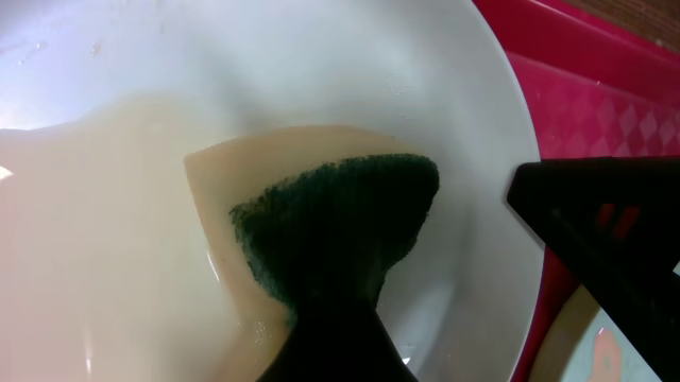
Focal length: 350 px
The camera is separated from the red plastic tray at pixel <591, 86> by 6 inches.
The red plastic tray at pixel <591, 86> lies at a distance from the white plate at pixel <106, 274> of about 8 inches.
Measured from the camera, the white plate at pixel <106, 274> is 3 inches away.
